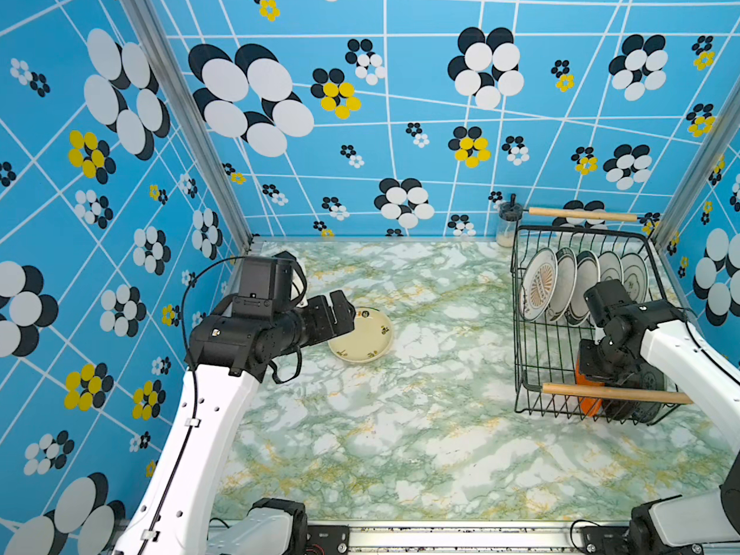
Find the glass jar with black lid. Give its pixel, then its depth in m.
(510, 211), 1.153 m
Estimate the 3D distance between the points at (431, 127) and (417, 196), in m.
0.203
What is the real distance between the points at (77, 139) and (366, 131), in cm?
53.9
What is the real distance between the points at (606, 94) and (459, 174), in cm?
37.6
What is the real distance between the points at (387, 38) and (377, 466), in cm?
84.3
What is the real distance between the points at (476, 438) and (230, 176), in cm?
86.6
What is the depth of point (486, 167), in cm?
108.9
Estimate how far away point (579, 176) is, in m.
1.113
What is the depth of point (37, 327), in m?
0.613
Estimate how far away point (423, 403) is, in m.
0.928
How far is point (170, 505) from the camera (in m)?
0.390
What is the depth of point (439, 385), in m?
0.947
